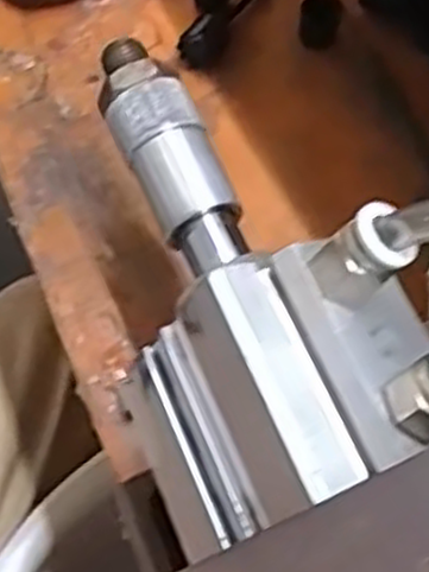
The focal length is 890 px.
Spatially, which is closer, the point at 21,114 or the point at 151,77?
the point at 151,77

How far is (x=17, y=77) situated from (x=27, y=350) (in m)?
0.175

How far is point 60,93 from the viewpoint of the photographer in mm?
319

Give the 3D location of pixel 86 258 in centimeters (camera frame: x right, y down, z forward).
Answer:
(-4.2, -0.9, 29.2)

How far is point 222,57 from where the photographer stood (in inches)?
12.72

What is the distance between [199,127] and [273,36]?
0.381 feet

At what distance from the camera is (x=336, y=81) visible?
1.070 ft

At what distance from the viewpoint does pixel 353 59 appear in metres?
0.328

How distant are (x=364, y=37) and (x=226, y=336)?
0.616 ft

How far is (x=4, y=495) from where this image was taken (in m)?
0.423

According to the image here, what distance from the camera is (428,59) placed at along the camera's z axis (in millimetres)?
321

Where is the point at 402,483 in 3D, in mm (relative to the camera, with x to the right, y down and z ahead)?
(33, 34, 159)

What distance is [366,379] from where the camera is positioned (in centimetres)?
17.9

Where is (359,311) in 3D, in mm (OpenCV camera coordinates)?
(30, 5, 187)

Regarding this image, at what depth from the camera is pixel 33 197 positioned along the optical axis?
0.980 feet

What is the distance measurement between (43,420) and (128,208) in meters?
0.181

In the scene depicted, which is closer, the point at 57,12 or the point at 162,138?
the point at 162,138

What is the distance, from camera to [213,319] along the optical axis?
0.187 metres

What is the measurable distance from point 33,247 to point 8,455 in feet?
0.558

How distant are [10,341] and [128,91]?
25.3 cm

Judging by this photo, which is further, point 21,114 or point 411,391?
point 21,114

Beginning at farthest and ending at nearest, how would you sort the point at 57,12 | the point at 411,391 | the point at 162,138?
the point at 57,12 > the point at 162,138 > the point at 411,391

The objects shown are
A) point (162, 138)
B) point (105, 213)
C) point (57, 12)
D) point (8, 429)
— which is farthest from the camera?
point (8, 429)
